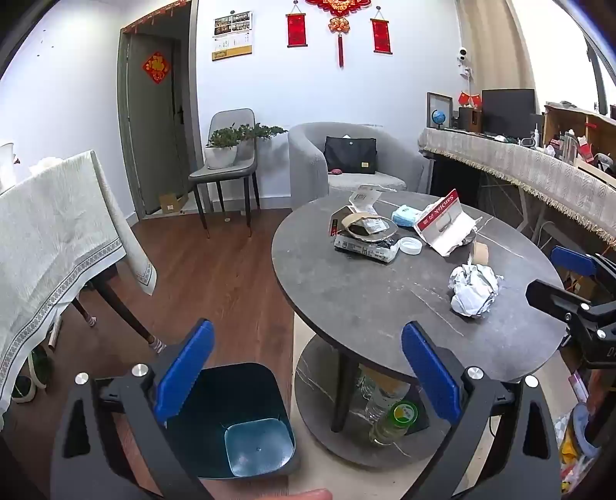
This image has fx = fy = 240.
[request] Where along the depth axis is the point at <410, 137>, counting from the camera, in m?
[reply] 1.55
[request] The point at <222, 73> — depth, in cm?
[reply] 130
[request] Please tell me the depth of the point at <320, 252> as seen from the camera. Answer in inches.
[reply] 12
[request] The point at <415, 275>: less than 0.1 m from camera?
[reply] no
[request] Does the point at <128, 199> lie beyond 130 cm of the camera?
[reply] yes
